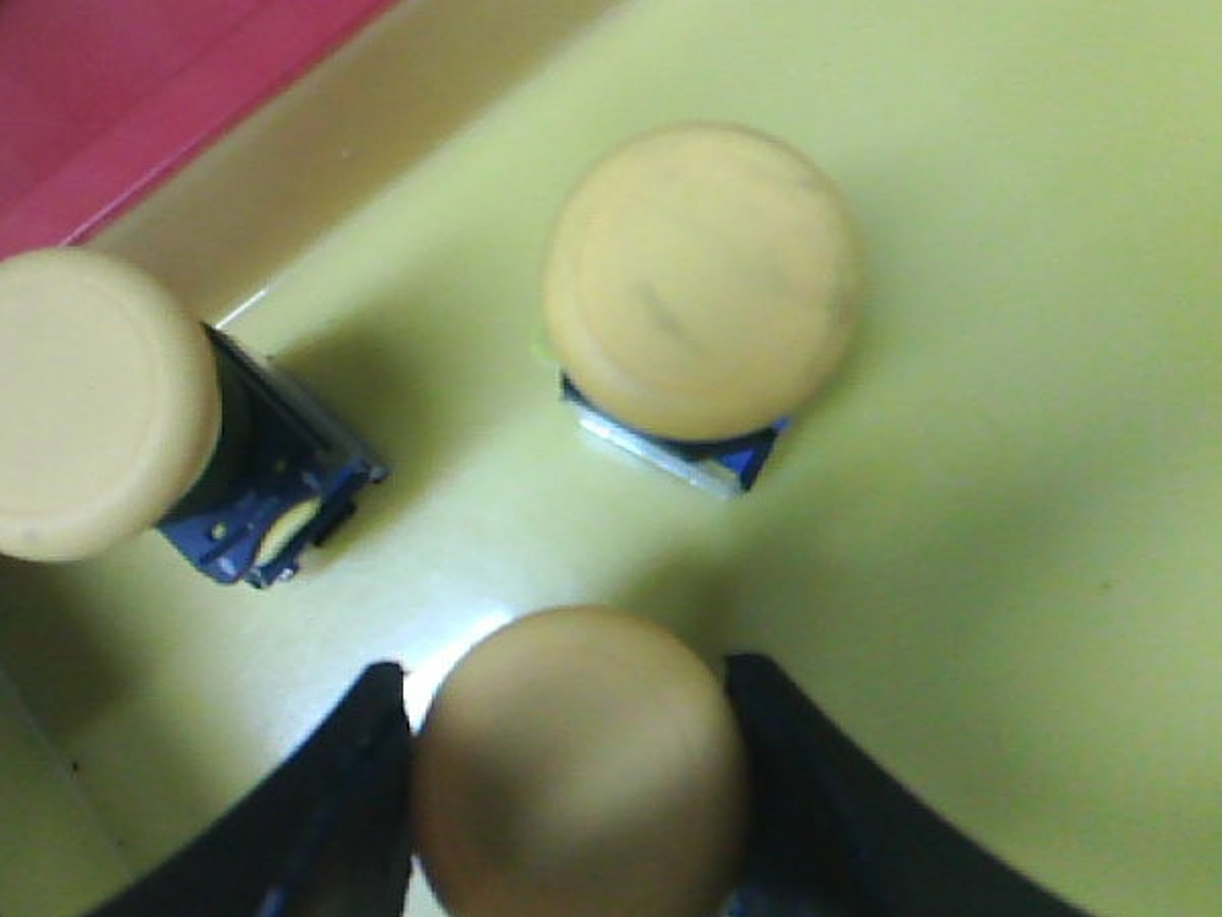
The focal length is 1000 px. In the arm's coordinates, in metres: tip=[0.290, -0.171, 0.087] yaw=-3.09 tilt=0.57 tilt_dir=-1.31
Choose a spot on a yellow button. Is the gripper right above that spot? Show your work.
Yellow button: at (581, 789)
Going straight down, the gripper lands at: (589, 739)
Offset right in the picture ≈ 0.001 m
Offset up in the picture ≈ -0.004 m
Picture right, in the arm's axes = (cos(yaw), sin(yaw)) = (cos(-3.09), sin(-3.09)) = (-0.999, -0.052)
Picture up, in the arm's axes = (-sin(yaw), cos(yaw)) = (0.052, -0.999)
Move = offset right × picture right + offset up × picture up = 0.001 × (-0.999, -0.052) + (-0.004) × (0.052, -0.999) = (-0.001, 0.004) m
Target = tip + move = (0.290, -0.171) + (-0.001, 0.004) = (0.289, -0.167) m
Length of the move = √((-0.001)² + 0.004²) = 0.004 m
Lined up (within 0.02 m)? 0.004 < 0.02, so yes
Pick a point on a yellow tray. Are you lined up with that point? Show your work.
Yellow tray: at (998, 528)
Going straight down, the gripper lands at: (589, 739)
Offset right in the picture ≈ 0.066 m
Offset up in the picture ≈ 0.032 m
Picture right, in the arm's axes = (cos(yaw), sin(yaw)) = (cos(-3.09), sin(-3.09)) = (-0.999, -0.052)
Picture up, in the arm's axes = (-sin(yaw), cos(yaw)) = (0.052, -0.999)
Move = offset right × picture right + offset up × picture up = 0.066 × (-0.999, -0.052) + 0.032 × (0.052, -0.999) = (-0.064, -0.035) m
Target = tip + move = (0.290, -0.171) + (-0.064, -0.035) = (0.226, -0.206) m
Length of the move = √((-0.064)² + (-0.035)²) = 0.073 m
Lined up (within 0.02 m)? 0.073 ≥ 0.02, so no
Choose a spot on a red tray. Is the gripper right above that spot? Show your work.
Red tray: at (104, 102)
Going straight down, the gripper lands at: (589, 739)
Offset right in the picture ≈ -0.108 m
Offset up in the picture ≈ 0.126 m
Picture right, in the arm's axes = (cos(yaw), sin(yaw)) = (cos(-3.09), sin(-3.09)) = (-0.999, -0.052)
Picture up, in the arm's axes = (-sin(yaw), cos(yaw)) = (0.052, -0.999)
Move = offset right × picture right + offset up × picture up = -0.108 × (-0.999, -0.052) + 0.126 × (0.052, -0.999) = (0.114, -0.120) m
Target = tip + move = (0.290, -0.171) + (0.114, -0.120) = (0.404, -0.291) m
Length of the move = √(0.114² + (-0.120)²) = 0.166 m
Lined up (within 0.02 m)? 0.166 ≥ 0.02, so no
